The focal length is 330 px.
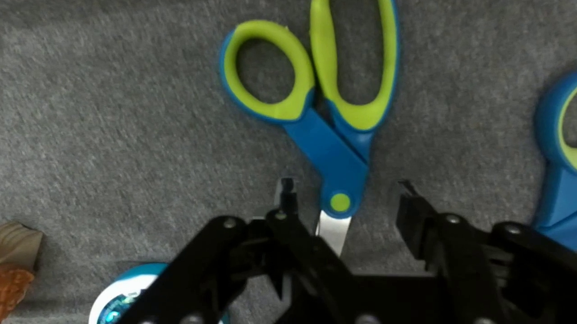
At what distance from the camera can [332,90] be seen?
15.7 cm

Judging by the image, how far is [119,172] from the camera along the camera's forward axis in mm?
179

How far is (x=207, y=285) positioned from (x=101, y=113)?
12.5 cm

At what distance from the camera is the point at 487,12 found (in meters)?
0.152

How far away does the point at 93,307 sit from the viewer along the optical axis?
0.590 ft

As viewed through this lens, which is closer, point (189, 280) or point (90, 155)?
point (189, 280)

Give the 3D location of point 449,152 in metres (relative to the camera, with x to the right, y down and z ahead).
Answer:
(0.083, -0.006, 0.170)

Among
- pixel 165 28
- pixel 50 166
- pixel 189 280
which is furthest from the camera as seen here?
pixel 50 166

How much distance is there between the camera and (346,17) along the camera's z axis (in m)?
0.155

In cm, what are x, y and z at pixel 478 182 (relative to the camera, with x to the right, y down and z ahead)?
(10.0, 1.0, 17.3)

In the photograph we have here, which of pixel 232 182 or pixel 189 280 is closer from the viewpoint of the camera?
pixel 189 280

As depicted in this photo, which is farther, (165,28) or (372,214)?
(372,214)

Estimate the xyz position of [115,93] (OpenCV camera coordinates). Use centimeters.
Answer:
(-8.8, -3.6, 16.8)

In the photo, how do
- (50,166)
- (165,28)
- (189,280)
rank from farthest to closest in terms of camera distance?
(50,166), (165,28), (189,280)

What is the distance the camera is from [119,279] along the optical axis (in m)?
0.181

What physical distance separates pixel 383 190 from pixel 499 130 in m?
0.064

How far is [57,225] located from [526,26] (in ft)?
0.861

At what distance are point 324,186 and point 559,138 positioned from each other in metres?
0.110

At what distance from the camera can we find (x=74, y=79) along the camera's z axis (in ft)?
0.546

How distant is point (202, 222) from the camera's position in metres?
0.185

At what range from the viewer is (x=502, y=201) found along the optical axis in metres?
0.176

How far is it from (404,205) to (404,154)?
0.105ft

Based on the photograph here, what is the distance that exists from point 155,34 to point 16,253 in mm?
136
